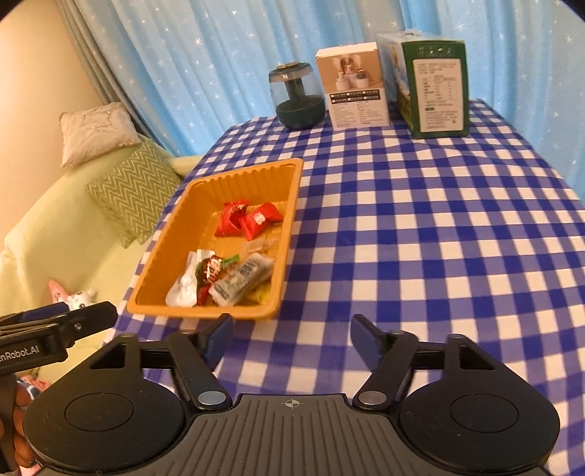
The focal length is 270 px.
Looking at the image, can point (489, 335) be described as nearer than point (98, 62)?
Yes

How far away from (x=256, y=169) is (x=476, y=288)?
0.366 m

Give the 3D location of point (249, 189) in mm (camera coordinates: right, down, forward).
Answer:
(-72, -109, 455)

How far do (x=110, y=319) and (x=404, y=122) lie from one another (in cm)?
63.8

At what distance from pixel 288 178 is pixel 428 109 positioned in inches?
12.04

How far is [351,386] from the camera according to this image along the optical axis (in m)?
0.243

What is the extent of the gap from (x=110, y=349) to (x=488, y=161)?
0.540 metres

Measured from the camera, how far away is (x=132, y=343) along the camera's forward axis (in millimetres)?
77

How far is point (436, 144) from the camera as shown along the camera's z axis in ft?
1.479

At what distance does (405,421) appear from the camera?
0.156 ft

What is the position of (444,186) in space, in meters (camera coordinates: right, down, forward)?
(0.240, -0.106, 0.374)

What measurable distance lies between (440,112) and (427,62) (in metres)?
0.105

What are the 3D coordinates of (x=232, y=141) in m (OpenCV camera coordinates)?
(-0.165, -0.315, 0.715)

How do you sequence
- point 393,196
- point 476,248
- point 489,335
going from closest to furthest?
point 489,335
point 476,248
point 393,196

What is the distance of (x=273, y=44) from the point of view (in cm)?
71.6

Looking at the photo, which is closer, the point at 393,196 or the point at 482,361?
the point at 482,361

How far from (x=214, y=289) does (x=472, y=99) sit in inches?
31.53

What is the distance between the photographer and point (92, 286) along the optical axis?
106.0 centimetres

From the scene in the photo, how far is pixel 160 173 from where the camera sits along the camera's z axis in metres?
1.180

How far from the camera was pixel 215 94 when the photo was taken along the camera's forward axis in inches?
38.18

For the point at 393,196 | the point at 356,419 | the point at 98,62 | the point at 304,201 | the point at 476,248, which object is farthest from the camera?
the point at 98,62

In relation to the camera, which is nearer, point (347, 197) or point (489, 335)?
point (489, 335)

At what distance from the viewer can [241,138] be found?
2.340 feet
